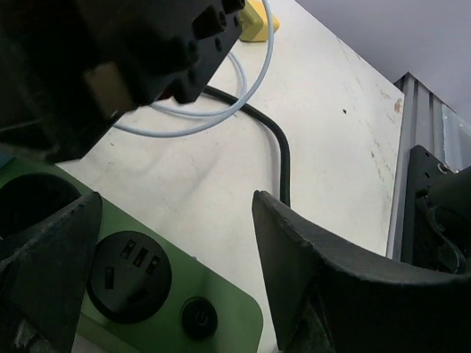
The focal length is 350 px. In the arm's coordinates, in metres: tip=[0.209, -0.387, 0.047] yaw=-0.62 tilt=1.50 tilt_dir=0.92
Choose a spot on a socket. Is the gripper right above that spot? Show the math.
Socket: at (129, 285)
Where the gripper would land: (137, 241)
Offset right in the image ≈ -0.011 m
Offset up in the image ≈ -0.031 m
Image right, in the arm's axes = (cos(yaw), sin(yaw)) = (cos(-0.62), sin(-0.62)) = (0.814, -0.581)
Image up, in the arm's axes = (-sin(yaw), cos(yaw)) = (0.581, 0.814)
Move = offset right · image right + offset up · image up = -0.011 · (0.814, -0.581) + (-0.031) · (0.581, 0.814) = (-0.027, -0.019) m
Target = tip + move = (0.209, -0.387) + (-0.027, -0.019) = (0.182, -0.406) m
Distance to move = √((-0.027)² + (-0.019)²) = 0.033 m
Lined up (within 0.02 m)? 0.033 ≥ 0.02, so no
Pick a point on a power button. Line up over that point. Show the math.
Power button: at (199, 312)
Where the gripper would land: (137, 241)
Offset right in the image ≈ 0.021 m
Offset up in the image ≈ -0.039 m
Image right, in the arm's axes = (cos(yaw), sin(yaw)) = (cos(-0.62), sin(-0.62)) = (0.814, -0.581)
Image up, in the arm's axes = (-sin(yaw), cos(yaw)) = (0.581, 0.814)
Move = offset right · image right + offset up · image up = 0.021 · (0.814, -0.581) + (-0.039) · (0.581, 0.814) = (-0.006, -0.044) m
Target = tip + move = (0.209, -0.387) + (-0.006, -0.044) = (0.203, -0.431) m
Distance to move = √((-0.006)² + (-0.044)²) = 0.044 m
Already lined up (within 0.02 m)? 0.044 ≥ 0.02, so no
